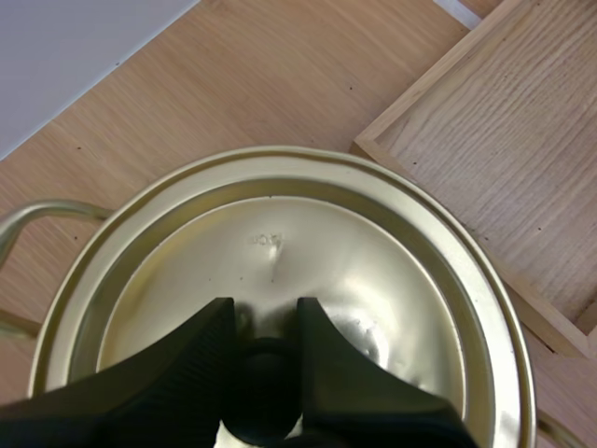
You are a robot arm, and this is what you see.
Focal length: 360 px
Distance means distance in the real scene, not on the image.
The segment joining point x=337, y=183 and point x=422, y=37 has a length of 158 mm.
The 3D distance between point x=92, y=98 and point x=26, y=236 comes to 92 mm.
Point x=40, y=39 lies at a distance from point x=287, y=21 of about 162 mm.
